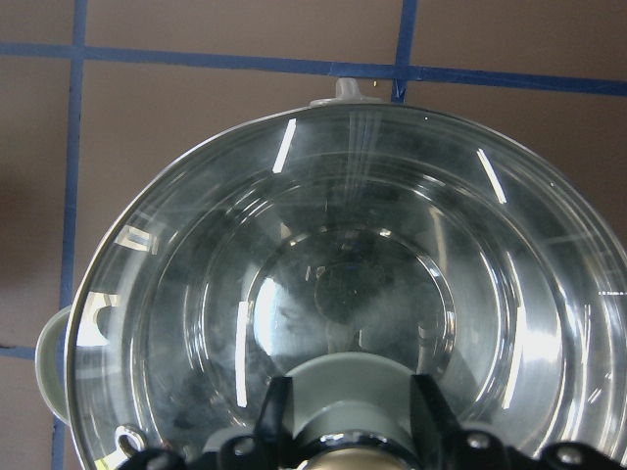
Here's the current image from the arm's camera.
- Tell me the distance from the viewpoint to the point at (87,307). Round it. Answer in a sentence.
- The distance from the camera to the point at (87,307) is 8 in.
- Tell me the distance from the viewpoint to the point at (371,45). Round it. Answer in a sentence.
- The distance from the camera to the point at (371,45) is 13 in.
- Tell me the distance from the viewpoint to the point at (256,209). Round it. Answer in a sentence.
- The distance from the camera to the point at (256,209) is 9 in.
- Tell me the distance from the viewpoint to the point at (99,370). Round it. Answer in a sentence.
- The distance from the camera to the point at (99,370) is 8 in.
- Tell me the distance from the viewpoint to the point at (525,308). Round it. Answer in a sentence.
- The distance from the camera to the point at (525,308) is 9 in.
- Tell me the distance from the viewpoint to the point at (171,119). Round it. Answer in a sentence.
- The distance from the camera to the point at (171,119) is 13 in.
